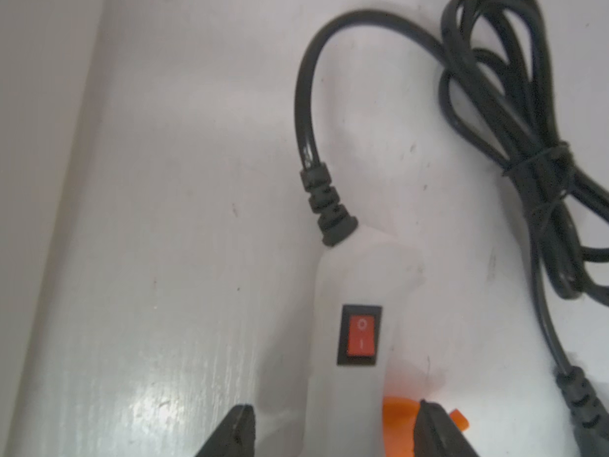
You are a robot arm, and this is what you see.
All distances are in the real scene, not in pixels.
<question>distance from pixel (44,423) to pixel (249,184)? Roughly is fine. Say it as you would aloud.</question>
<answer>Nine centimetres.</answer>
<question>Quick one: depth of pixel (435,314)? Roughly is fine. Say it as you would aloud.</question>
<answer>Twelve centimetres.</answer>
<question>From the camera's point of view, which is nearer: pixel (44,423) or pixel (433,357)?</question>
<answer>Pixel (44,423).</answer>
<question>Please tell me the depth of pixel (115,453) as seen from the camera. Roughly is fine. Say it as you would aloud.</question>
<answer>Ten centimetres.</answer>
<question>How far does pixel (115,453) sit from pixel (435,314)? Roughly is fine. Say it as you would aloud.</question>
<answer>Eleven centimetres.</answer>
